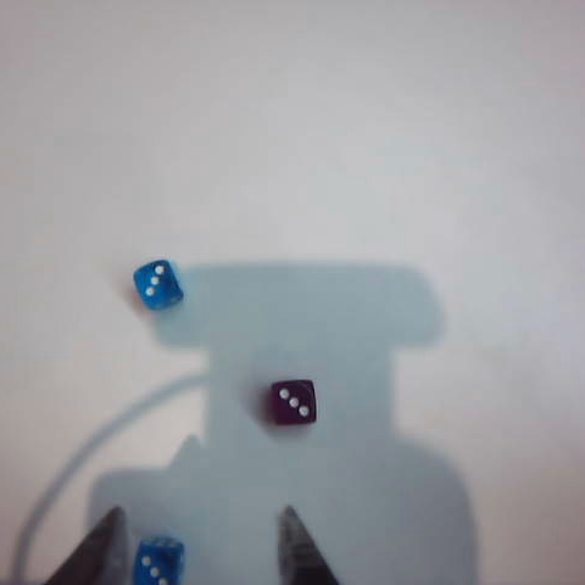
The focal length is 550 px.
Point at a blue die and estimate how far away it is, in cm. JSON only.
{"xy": [157, 562], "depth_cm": 14.3}
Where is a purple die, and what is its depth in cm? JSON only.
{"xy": [294, 404], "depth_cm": 15.1}
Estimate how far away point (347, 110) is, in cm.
18.2
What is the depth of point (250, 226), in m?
0.175
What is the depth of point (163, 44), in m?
0.190
